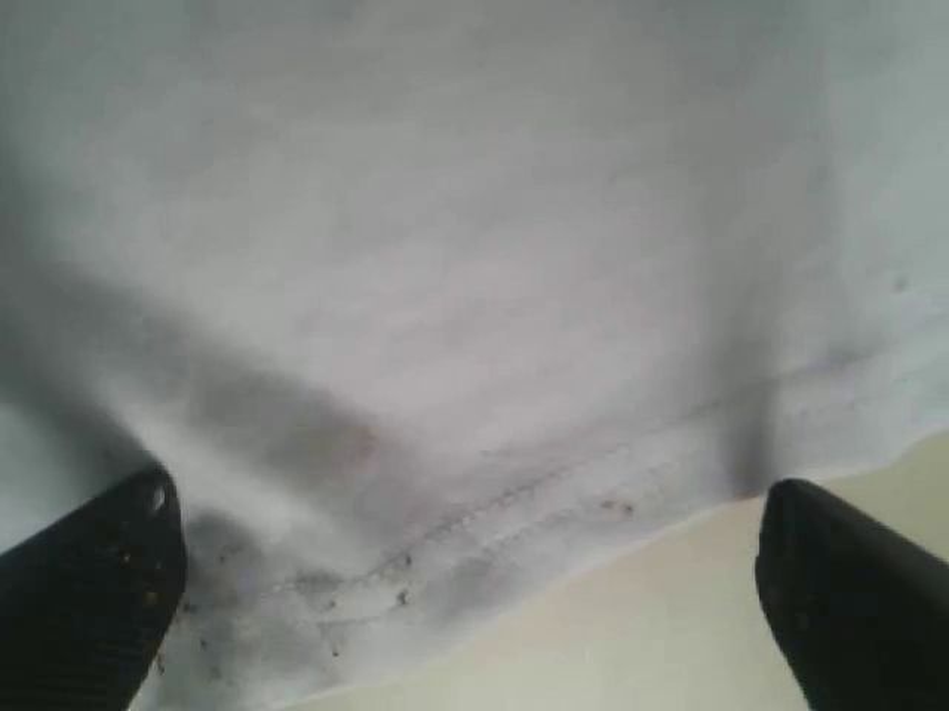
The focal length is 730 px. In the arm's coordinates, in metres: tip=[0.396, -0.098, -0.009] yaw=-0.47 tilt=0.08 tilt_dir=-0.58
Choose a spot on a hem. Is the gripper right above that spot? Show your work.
Hem: at (490, 519)
Where the gripper would land: (462, 470)
Offset right in the picture ≈ 0.005 m
Offset up in the picture ≈ -0.011 m
Picture right, in the arm's axes = (cos(yaw), sin(yaw)) = (cos(-0.47), sin(-0.47)) = (0.892, -0.453)
Picture up, in the arm's axes = (-sin(yaw), cos(yaw)) = (0.453, 0.892)
Move = offset right × picture right + offset up × picture up = 0.005 × (0.892, -0.453) + (-0.011) × (0.453, 0.892) = (-0.001, -0.012) m
Target = tip + move = (0.396, -0.098) + (-0.001, -0.012) = (0.395, -0.110) m
Length of the move = √((-0.001)² + (-0.012)²) = 0.012 m
Lined up (within 0.02 m)? 0.012 < 0.02, so yes
